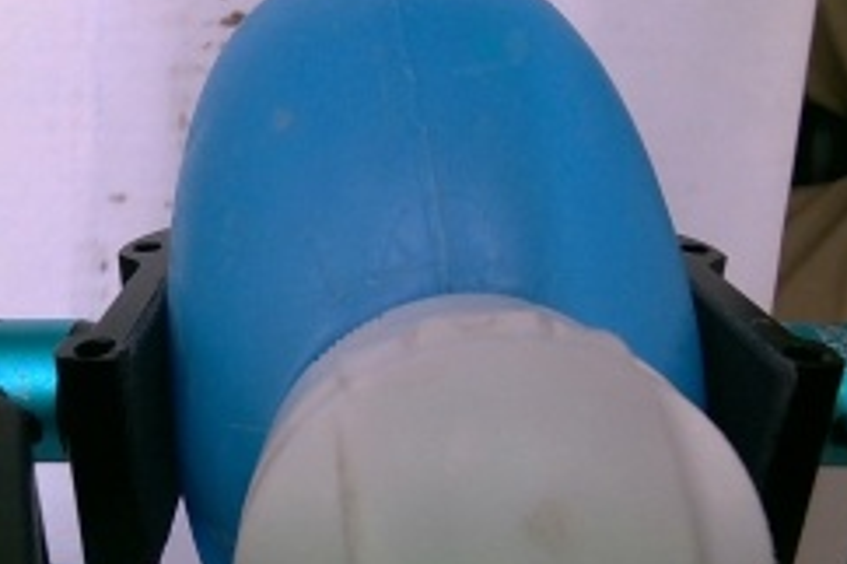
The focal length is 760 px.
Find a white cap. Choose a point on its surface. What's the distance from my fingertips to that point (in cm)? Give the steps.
Where the fingertips would meet: at (411, 316), depth ≈ 11.4 cm
White cap: at (502, 534), depth ≈ 5.5 cm
Ahead = object depth − fingertip depth = 5.5 − 11.4 = -5.9 cm
Right of the fingertips ≈ 0.2 cm
Down from the fingertips ≈ 1.2 cm
Total distance = √(ahead² + right² + down²) = √((-5.9)² + 0.2² + 1.2²) = 6.0 cm
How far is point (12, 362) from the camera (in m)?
0.087
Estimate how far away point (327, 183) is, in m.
0.084
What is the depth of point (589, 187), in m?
0.087
